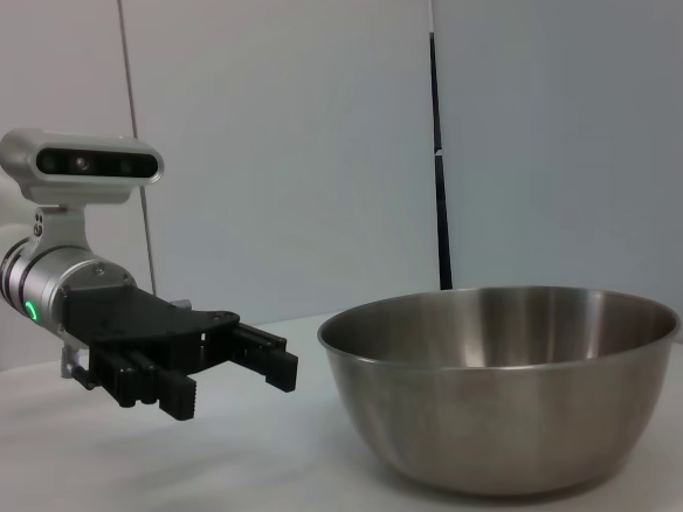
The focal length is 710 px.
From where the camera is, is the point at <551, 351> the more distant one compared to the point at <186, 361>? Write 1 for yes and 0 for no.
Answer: 1
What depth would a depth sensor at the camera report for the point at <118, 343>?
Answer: 37.1 centimetres
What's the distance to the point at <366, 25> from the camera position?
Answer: 93.8 centimetres
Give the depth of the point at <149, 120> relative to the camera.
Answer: 83.5 centimetres
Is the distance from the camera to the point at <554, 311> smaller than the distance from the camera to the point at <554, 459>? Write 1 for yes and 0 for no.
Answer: 0
